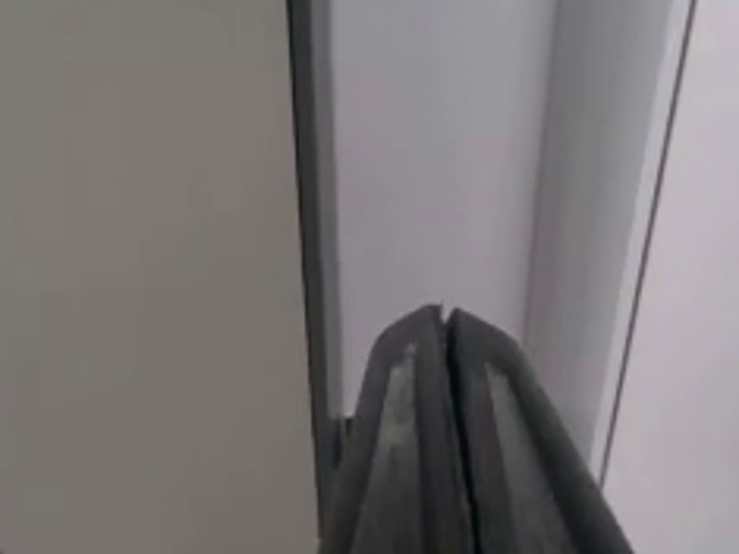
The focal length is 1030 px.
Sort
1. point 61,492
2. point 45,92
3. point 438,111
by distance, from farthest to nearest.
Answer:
point 438,111, point 61,492, point 45,92

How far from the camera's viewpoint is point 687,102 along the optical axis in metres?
0.618

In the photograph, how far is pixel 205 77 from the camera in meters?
0.592

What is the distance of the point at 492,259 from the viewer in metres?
1.057

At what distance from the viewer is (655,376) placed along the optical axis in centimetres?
74.0

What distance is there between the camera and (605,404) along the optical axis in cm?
75.6

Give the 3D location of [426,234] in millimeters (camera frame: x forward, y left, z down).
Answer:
(1038, -55, -39)

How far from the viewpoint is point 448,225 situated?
1.034 metres

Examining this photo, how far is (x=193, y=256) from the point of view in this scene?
0.659 metres

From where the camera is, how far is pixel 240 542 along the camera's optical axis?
0.818 meters

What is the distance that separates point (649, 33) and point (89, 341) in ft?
1.341

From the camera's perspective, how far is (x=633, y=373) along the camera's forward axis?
0.737 metres

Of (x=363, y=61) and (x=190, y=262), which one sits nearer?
(x=190, y=262)

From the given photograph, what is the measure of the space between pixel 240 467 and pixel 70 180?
260 mm

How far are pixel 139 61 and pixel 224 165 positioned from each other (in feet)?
0.253

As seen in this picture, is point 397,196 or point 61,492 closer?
point 61,492

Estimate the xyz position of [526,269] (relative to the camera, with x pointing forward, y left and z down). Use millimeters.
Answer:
(1062, -159, -5)

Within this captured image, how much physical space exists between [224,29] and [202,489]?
364mm

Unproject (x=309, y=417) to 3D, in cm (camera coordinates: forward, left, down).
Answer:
(74.0, 4.4, 10.3)

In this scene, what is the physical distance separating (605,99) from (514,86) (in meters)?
0.224

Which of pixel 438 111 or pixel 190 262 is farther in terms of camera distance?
pixel 438 111

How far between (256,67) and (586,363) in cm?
35.9

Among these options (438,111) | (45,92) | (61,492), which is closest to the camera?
(45,92)
